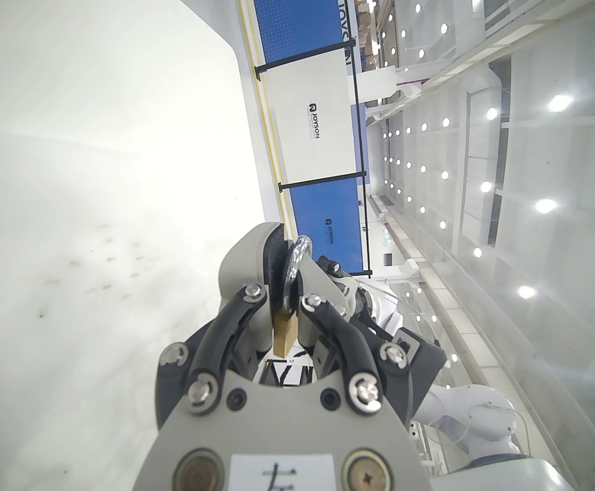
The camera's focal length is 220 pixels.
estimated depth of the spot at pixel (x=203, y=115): 360 millimeters.
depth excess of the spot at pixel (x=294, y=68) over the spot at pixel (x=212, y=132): 1966 millimeters.
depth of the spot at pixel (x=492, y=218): 5855 millimeters.
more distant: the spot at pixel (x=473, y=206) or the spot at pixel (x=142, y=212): The spot at pixel (x=473, y=206).
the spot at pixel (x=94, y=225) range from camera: 187 millimeters.
